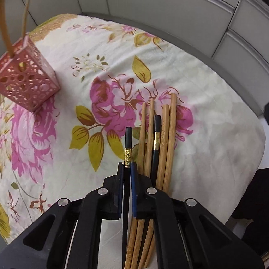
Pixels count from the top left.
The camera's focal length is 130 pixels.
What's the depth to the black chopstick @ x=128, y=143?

about 0.133 m

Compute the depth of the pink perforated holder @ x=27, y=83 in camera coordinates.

about 0.115 m

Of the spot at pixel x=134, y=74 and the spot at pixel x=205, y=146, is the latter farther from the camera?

nope

